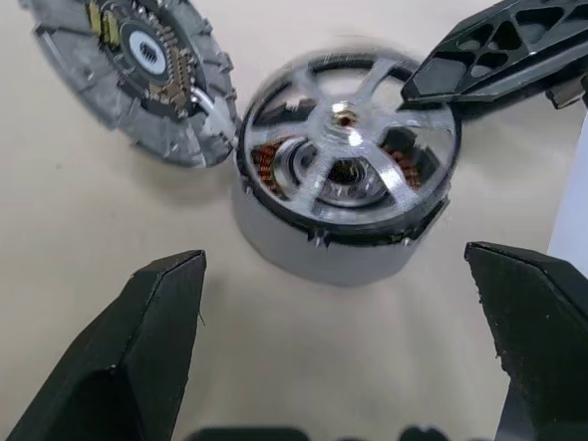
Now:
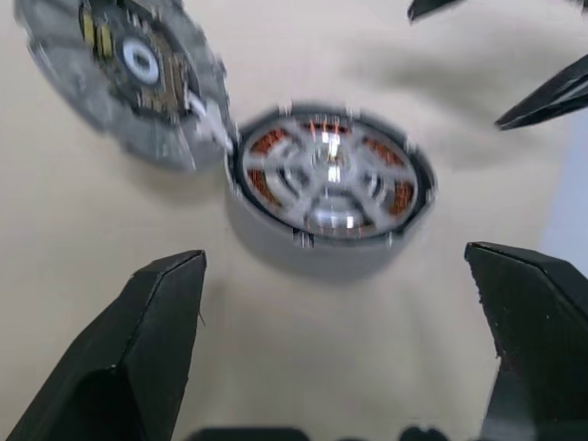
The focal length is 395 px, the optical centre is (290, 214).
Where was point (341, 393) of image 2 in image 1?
[349, 397]
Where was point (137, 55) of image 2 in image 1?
[143, 45]
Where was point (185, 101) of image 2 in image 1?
[192, 93]
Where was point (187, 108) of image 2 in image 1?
[194, 100]
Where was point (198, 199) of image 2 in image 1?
[202, 195]
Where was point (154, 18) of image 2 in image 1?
[160, 6]
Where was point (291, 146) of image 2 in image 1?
moved
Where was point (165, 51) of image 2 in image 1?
[172, 41]
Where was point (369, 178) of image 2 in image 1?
moved
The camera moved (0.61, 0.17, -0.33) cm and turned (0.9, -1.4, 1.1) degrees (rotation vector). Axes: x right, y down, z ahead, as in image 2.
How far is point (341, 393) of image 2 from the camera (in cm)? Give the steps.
Same point in image 1: (349, 397)
Lens distortion: small
With the camera's turn undone = (349, 397) rotated by (-0.9, 1.4, -1.1) degrees = (363, 404)
Disparity in x = 363 − 341 = 22 px
Pixels from centre = 363 − 290 = 73 px
Depth = (focal length × move right − pixels from centre × move ahead) ÷ disparity = (395 × 0.61 − 73 × (-0.33)) ÷ 22 = (240.95 − (-24.09)) ÷ 22 = 265.04 ÷ 22 = 12.0 cm
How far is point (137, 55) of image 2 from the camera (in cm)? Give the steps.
Same point in image 1: (143, 45)
Lens distortion: small
With the camera's turn undone = (143, 45) rotated by (-0.9, 1.4, -1.1) degrees = (152, 56)
Disparity in x = 152 − 137 = 15 px
Pixels from centre = 152 − 290 = -138 px
Depth = (focal length × move right − pixels from centre × move ahead) ÷ disparity = (395 × 0.61 − (-138) × (-0.33)) ÷ 15 = (240.95 − 45.54) ÷ 15 = 195.41 ÷ 15 = 13.0 cm
